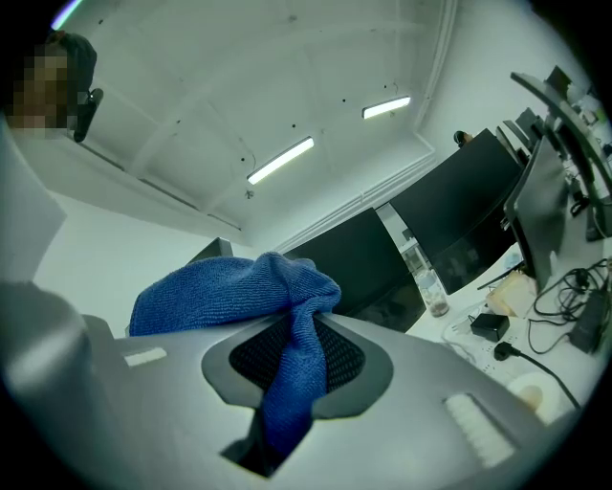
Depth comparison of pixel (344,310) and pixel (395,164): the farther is pixel (395,164).
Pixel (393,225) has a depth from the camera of 9.6 feet.
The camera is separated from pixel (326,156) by 9.8 feet.
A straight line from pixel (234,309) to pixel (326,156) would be 11.5 feet long.
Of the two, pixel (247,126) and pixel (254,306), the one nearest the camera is pixel (254,306).
